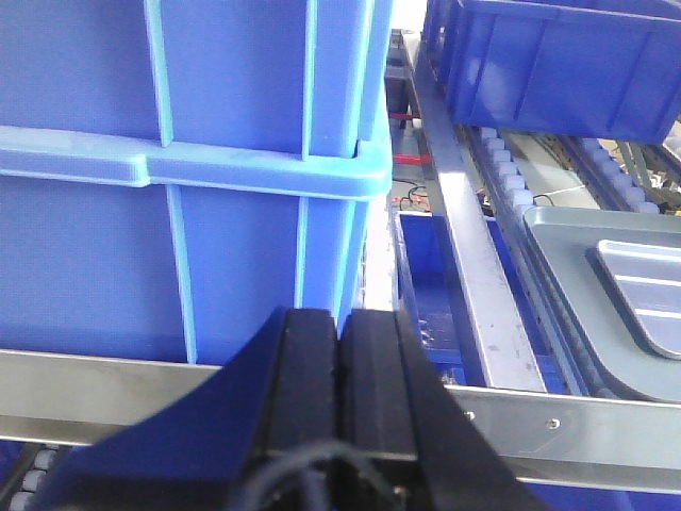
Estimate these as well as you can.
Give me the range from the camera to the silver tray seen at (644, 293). 17.4 inches
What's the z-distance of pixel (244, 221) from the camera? 10.9 inches
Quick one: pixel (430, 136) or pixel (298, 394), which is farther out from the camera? pixel (430, 136)
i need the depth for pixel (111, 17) 8.9 inches
